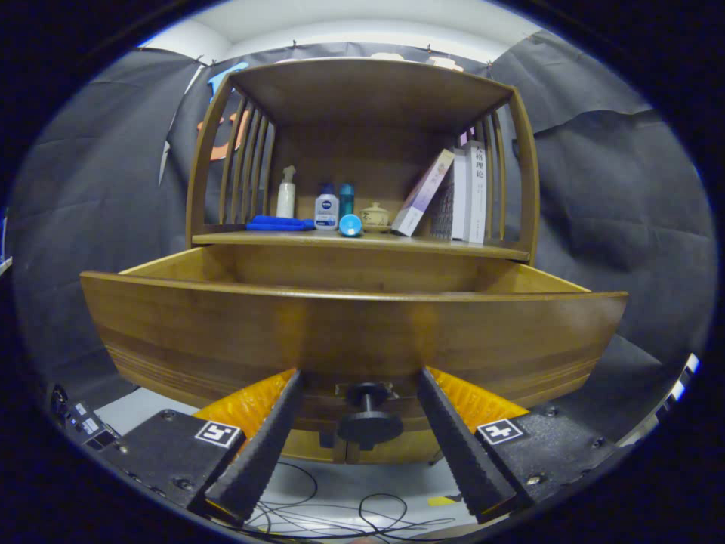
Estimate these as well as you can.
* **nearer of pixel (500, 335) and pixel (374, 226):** pixel (500, 335)
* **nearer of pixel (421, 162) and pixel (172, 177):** pixel (421, 162)
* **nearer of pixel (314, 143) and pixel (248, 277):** pixel (248, 277)
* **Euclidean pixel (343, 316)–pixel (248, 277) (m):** 0.32
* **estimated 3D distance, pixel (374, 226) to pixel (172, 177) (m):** 1.03
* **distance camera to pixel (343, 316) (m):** 0.13
